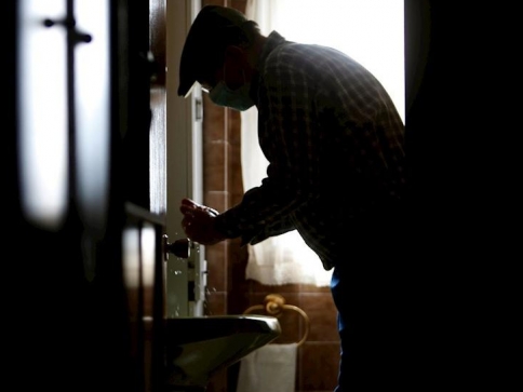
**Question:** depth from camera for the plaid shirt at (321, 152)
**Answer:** about 9.7 feet

